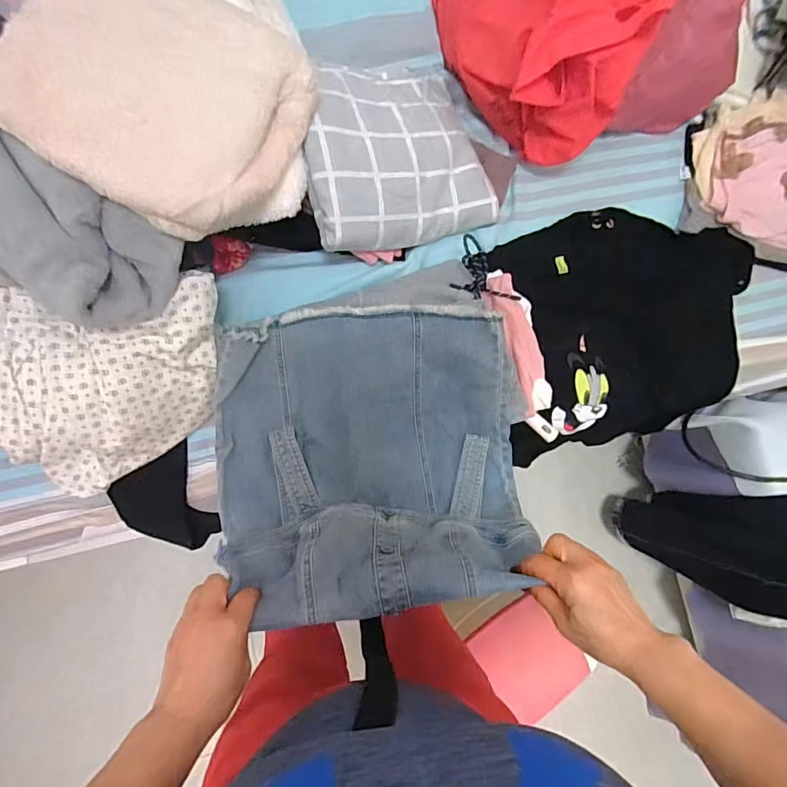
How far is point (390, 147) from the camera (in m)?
0.67
